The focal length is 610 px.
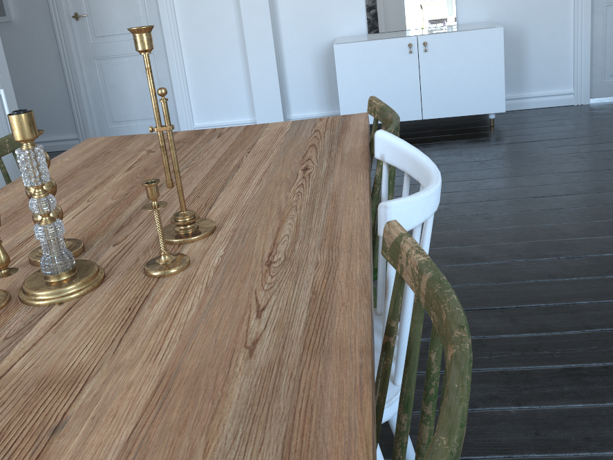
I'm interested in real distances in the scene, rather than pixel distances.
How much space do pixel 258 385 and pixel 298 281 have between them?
0.25 metres

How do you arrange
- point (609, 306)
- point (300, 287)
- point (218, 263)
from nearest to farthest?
1. point (300, 287)
2. point (218, 263)
3. point (609, 306)

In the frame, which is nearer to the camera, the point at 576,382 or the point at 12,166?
the point at 576,382

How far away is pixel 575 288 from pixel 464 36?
2489 mm

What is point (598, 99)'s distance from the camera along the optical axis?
4.88m

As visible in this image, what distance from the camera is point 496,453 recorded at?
157cm

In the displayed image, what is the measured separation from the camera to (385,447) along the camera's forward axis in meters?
1.64

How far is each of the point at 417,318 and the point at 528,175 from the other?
287cm

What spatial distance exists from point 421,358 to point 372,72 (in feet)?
9.24

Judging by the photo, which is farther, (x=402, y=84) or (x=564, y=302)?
(x=402, y=84)

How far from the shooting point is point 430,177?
1.08m

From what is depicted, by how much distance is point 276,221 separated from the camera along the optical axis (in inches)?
48.3

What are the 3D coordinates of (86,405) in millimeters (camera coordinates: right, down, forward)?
(-261, 205, 754)

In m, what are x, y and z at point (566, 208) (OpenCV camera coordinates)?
(1.25, -0.10, 2.91)

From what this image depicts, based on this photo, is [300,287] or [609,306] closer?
[300,287]

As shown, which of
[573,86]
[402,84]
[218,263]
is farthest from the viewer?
[573,86]

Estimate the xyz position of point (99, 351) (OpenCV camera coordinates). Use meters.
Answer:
(-0.28, 0.16, 0.86)

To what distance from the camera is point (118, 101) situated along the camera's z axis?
522cm

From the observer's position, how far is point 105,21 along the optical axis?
496 centimetres

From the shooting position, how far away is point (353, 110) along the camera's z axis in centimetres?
444

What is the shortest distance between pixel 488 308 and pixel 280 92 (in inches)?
121

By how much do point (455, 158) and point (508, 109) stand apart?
133 centimetres

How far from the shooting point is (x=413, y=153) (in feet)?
3.93
